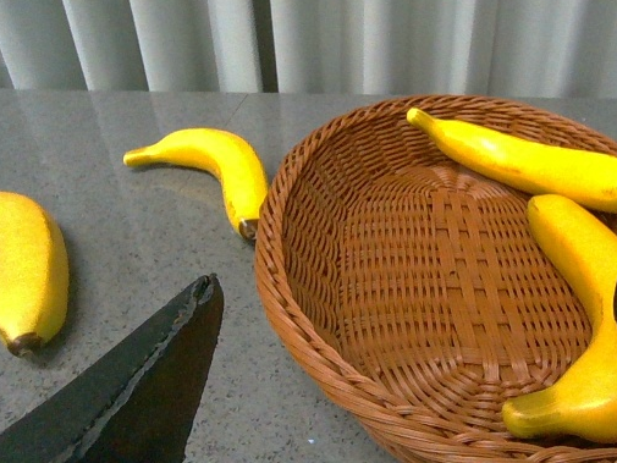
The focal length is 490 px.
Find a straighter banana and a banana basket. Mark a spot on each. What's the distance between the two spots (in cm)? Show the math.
Straighter banana: at (530, 164), depth ≈ 36.7 cm
Banana basket: at (425, 243), depth ≈ 34.7 cm
Gap across the image ≈ 10.0 cm
Depth gap = 36.7 - 34.7 = 2.0 cm
Distance = √(gap across the image² + depth gap²) = √(10.0² + 2.0²) = 10.2 cm
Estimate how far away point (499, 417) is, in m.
0.235
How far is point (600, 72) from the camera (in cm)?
65.1
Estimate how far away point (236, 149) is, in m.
0.410
